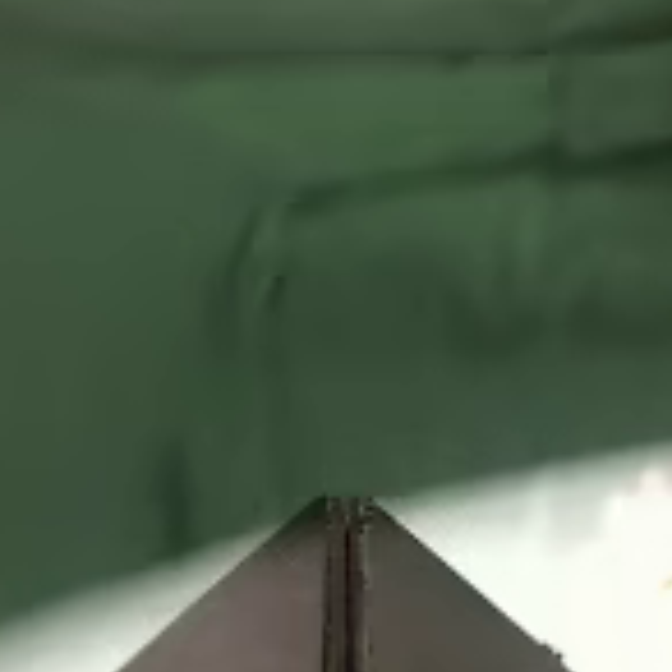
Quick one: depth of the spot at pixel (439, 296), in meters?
That's 0.339 meters.
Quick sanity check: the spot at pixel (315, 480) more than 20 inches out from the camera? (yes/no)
no
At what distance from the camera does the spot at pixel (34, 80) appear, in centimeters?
Close to 28.2 centimeters.
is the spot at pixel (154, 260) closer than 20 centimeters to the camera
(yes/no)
no
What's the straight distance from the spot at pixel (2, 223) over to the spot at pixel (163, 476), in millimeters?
It's about 77 millimeters.
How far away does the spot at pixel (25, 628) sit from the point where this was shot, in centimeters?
Around 27.8 centimeters.
